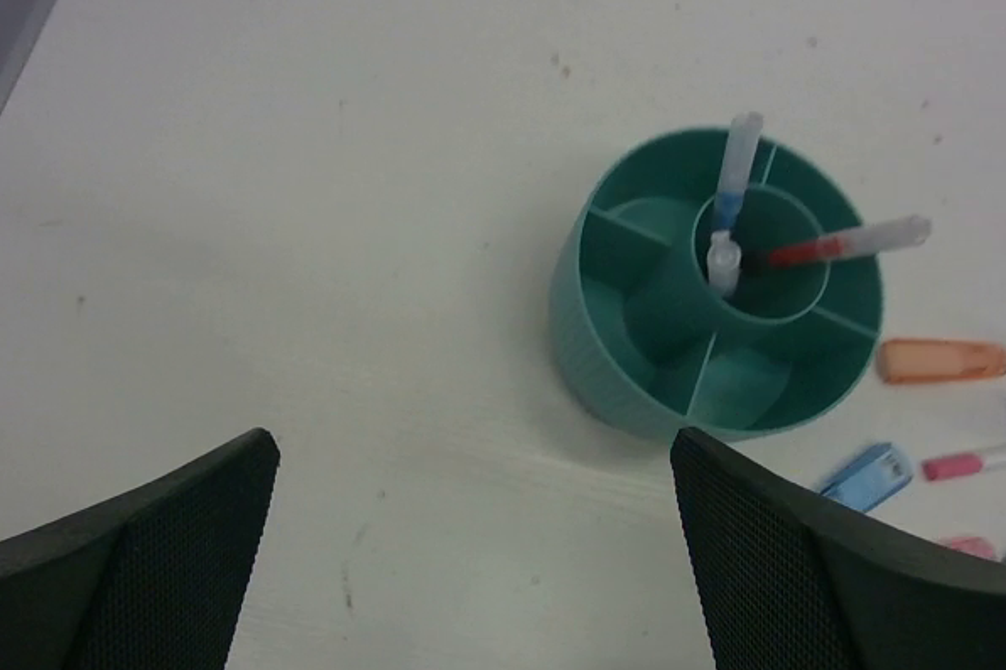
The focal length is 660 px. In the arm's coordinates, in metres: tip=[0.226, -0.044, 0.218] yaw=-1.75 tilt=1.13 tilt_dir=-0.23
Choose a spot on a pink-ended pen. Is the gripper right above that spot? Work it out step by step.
Pink-ended pen: at (962, 463)
Spot straight below the gripper: (437, 521)
Error right in the picture ≈ 0.307 m
Error up in the picture ≈ 0.034 m
Picture right, in the arm's axes = (cos(yaw), sin(yaw)) = (cos(-1.75), sin(-1.75)) = (-0.178, -0.984)
Picture up, in the arm's axes = (-sin(yaw), cos(yaw)) = (0.984, -0.178)
Move = error right × picture right + error up × picture up = 0.307 × (-0.178, -0.984) + 0.034 × (0.984, -0.178) = (-0.021, -0.308) m
Goal = tip + move = (0.226, -0.044) + (-0.021, -0.308) = (0.205, -0.352) m
Length of the move = √((-0.021)² + (-0.308)²) = 0.309 m
Lined up (within 0.02 m)? 0.309 ≥ 0.02, so no
